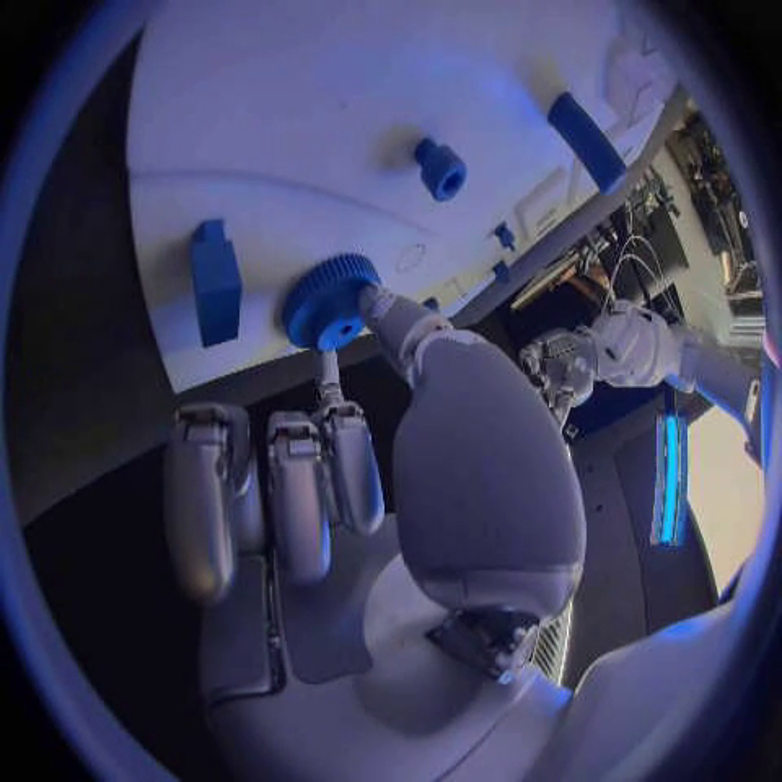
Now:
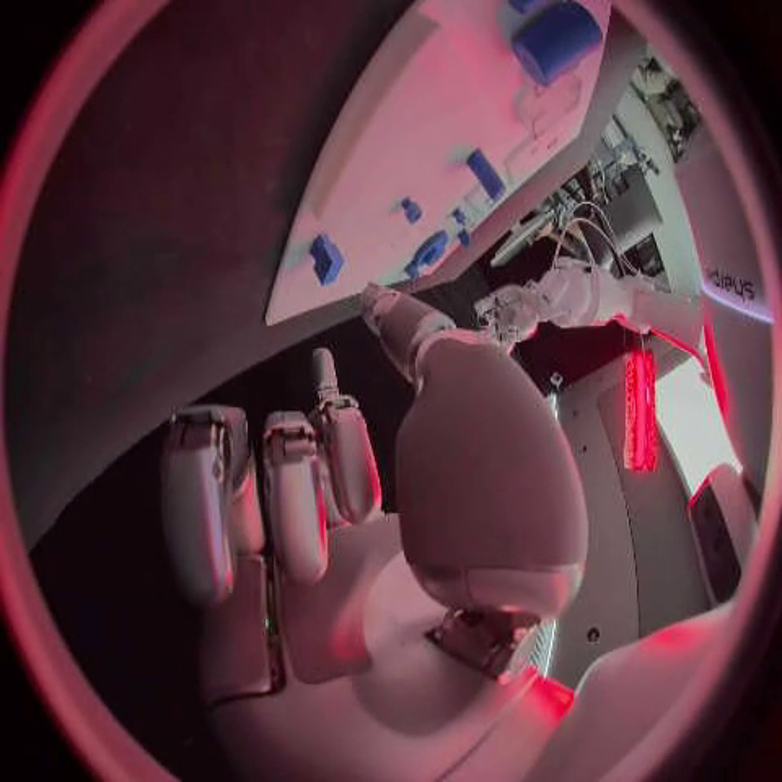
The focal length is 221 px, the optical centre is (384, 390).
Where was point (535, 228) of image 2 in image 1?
[558, 273]
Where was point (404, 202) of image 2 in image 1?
[421, 148]
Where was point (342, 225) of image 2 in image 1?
[259, 190]
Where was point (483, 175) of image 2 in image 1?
[584, 134]
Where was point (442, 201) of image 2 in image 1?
[490, 196]
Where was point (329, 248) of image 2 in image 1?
[220, 248]
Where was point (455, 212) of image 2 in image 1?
[500, 229]
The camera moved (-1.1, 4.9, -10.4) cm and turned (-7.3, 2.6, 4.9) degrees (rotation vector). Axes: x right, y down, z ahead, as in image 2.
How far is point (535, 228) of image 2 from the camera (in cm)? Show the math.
Match in image 1: (558, 273)
Lens distortion: too large to triangulate
Depth ≈ 118.2 cm
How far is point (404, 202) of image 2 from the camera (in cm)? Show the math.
Match in image 1: (421, 148)
Lens distortion: too large to triangulate
Depth ≈ 14.8 cm
